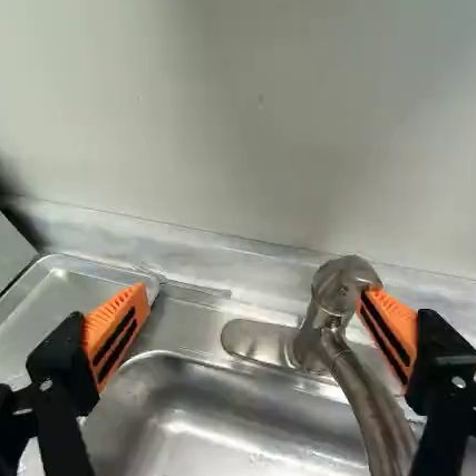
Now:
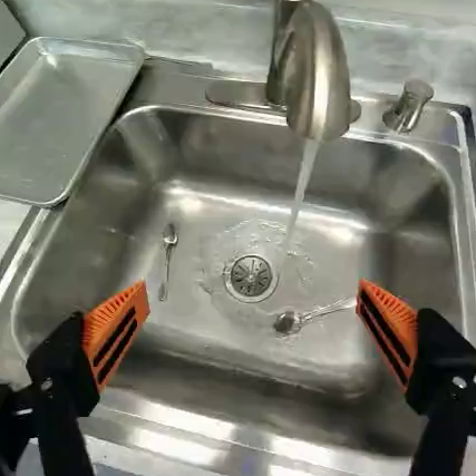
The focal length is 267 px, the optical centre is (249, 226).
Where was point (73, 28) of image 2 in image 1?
[90, 247]
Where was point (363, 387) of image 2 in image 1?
out of view
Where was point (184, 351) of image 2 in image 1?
out of view
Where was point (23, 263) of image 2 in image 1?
out of view
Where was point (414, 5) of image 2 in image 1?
[461, 271]
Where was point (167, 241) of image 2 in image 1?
out of view
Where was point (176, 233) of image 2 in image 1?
out of view
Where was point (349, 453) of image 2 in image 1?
out of view
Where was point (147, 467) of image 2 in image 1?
out of view
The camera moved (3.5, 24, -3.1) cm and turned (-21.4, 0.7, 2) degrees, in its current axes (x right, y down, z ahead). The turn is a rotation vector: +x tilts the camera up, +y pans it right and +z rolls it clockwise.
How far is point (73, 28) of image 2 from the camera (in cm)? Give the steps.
Same point in image 1: (90, 247)
Lens distortion: too large to triangulate
Estimated depth ≈ 48.2 cm
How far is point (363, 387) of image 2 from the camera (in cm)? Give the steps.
Same point in image 1: out of view, so can't triangulate
Estimated depth ≈ 45.2 cm
